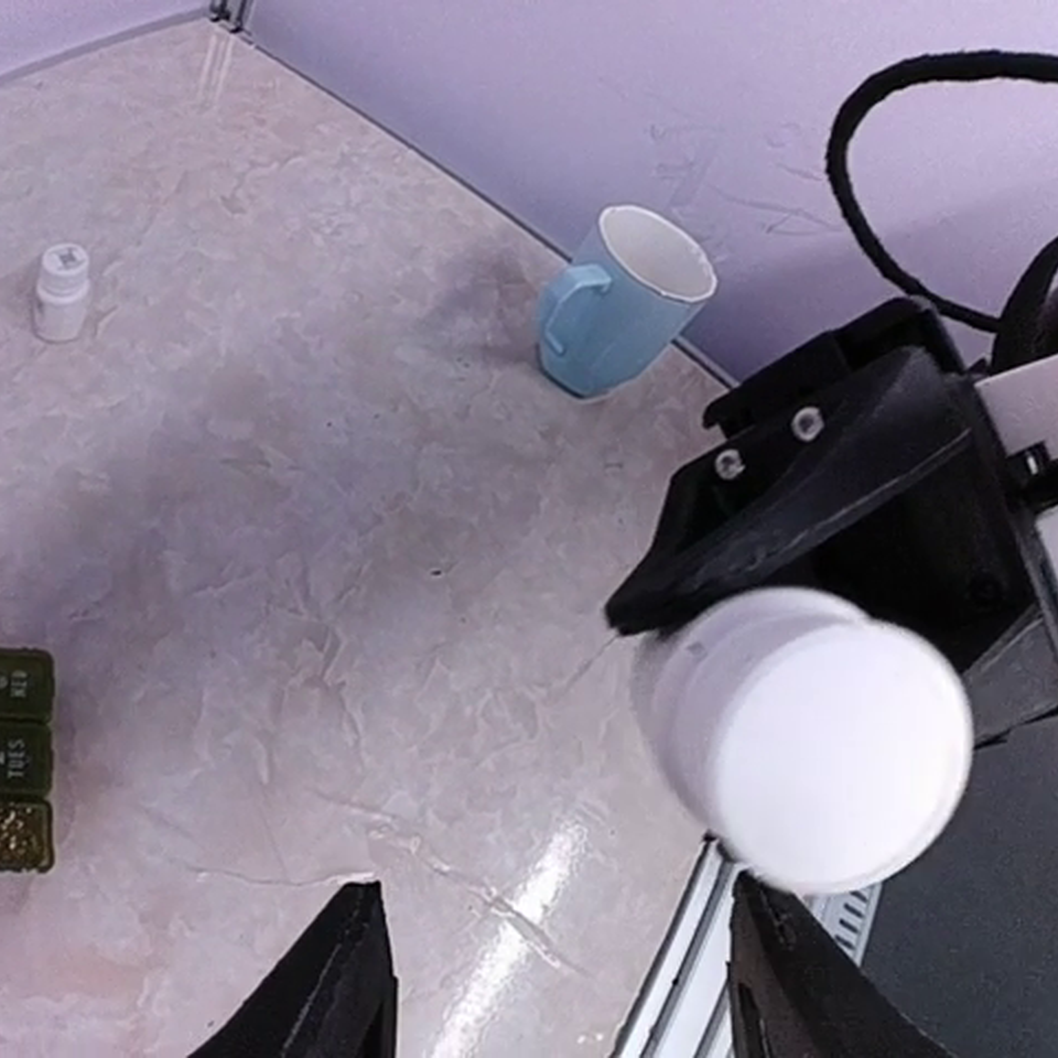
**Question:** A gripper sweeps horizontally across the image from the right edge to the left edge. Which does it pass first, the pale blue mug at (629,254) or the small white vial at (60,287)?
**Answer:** the pale blue mug

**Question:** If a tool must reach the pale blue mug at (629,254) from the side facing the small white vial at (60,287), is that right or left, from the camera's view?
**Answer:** left

